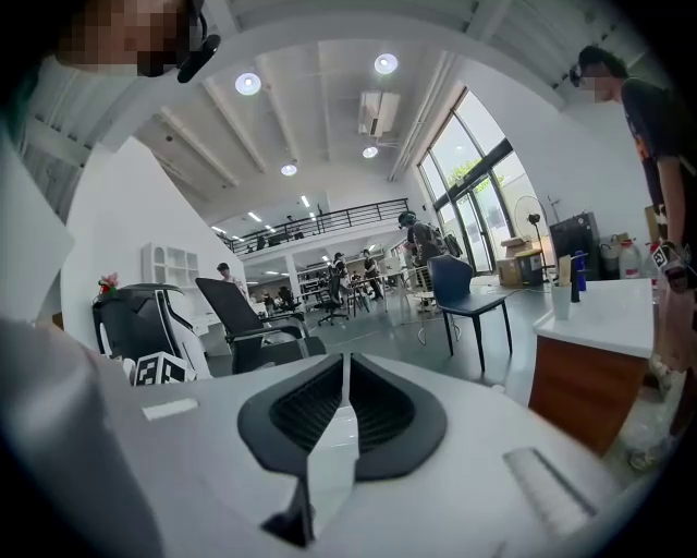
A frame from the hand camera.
| camera-to-spot at pixel [261, 157] distance | 4.72 metres. |
| more remote of the spot at pixel [432, 348] and the spot at pixel [354, 211] | The spot at pixel [354, 211]. |
| the spot at pixel [399, 129] camera distance | 4.09 metres. |
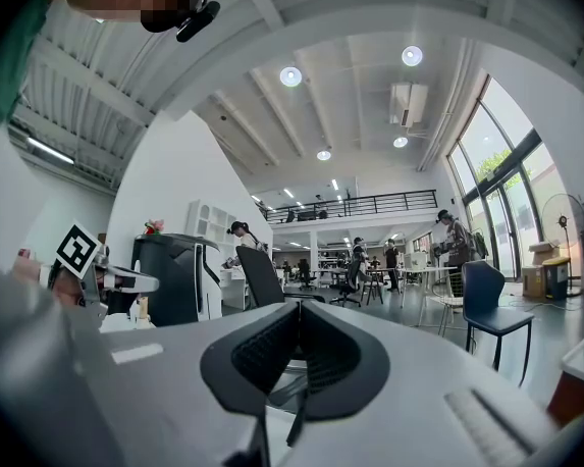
| camera-to-spot at pixel [218, 125] distance | 4.58 metres. |
| more remote of the spot at pixel [208, 230] and the spot at pixel [429, 163] | The spot at pixel [429, 163]. |
| the spot at pixel [416, 107] camera distance | 2.64 metres. |
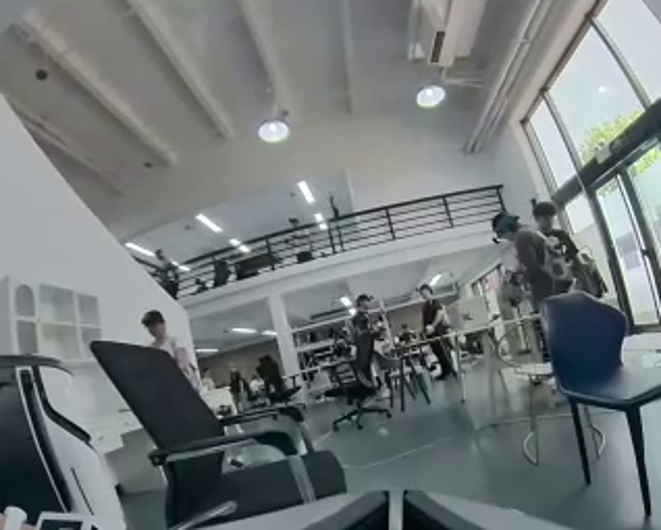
| camera-to-spot at pixel [497, 156] distance | 5.70 metres. |
| more remote of the spot at pixel [344, 159] and the spot at pixel [574, 69] | The spot at pixel [344, 159]. |
| the spot at pixel [362, 107] camera distance | 6.13 metres. |
